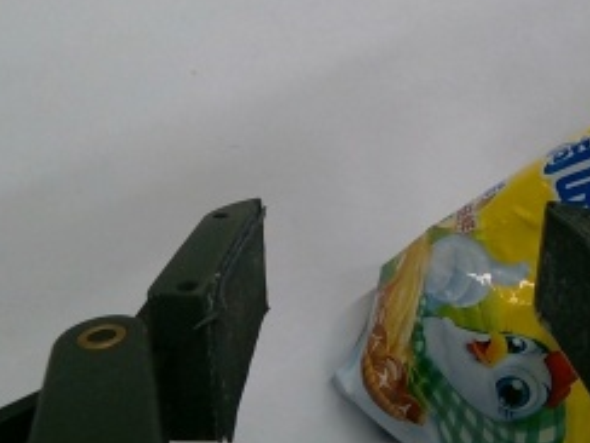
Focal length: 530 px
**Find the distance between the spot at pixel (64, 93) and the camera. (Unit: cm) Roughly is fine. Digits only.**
25

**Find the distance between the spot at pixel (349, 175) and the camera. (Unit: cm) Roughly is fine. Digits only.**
28

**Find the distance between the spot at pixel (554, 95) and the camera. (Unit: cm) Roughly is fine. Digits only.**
37

